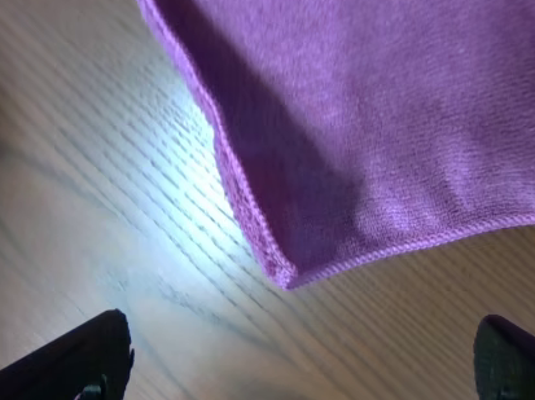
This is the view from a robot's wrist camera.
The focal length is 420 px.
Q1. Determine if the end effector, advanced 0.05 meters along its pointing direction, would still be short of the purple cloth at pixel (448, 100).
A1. Yep.

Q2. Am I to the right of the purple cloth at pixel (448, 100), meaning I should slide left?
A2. Nope.

